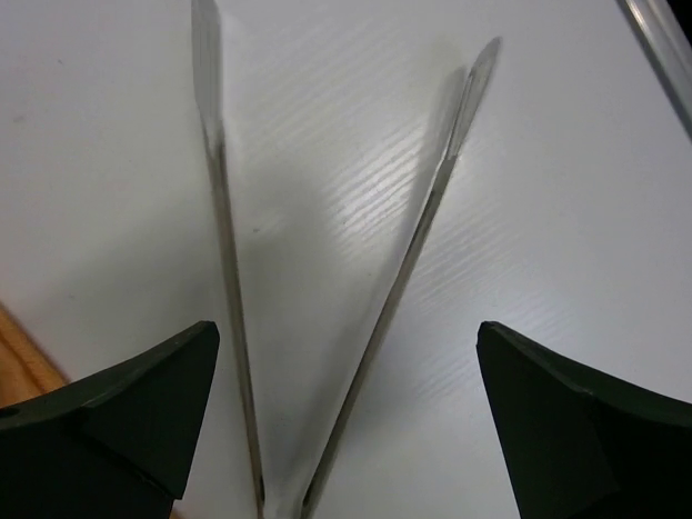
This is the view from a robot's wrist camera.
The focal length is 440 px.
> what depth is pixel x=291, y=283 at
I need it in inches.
It's 8.8 in away.
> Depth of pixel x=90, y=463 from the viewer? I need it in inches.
About 3.0 in.
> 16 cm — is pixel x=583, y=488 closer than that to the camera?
yes
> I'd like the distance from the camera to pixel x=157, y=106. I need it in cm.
The camera is 21.1 cm from pixel x=157, y=106.
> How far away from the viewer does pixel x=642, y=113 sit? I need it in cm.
Approximately 23.0 cm.
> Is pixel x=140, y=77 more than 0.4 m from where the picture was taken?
no
